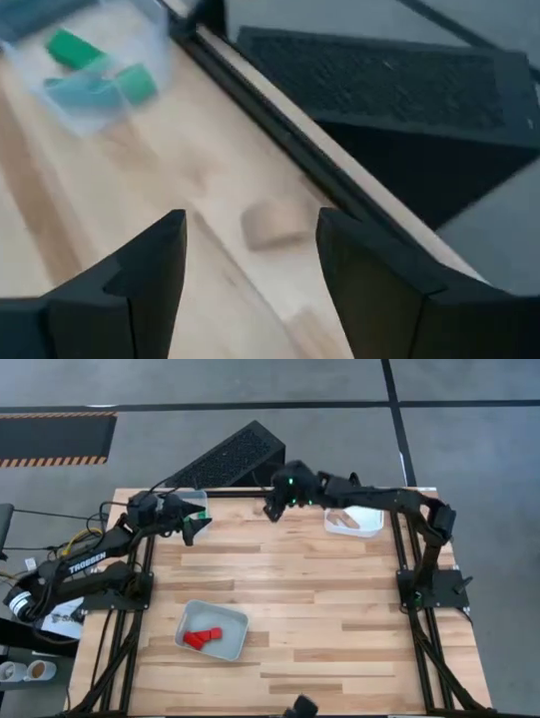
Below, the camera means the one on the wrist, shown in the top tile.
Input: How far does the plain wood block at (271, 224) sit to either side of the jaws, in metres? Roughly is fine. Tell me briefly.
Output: 0.03 m right.
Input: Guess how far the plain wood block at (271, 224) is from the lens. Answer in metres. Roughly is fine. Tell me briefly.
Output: Roughly 0.29 m.
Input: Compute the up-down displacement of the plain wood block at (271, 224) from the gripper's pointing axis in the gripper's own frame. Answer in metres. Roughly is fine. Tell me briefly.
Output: Target offset 0.09 m down.
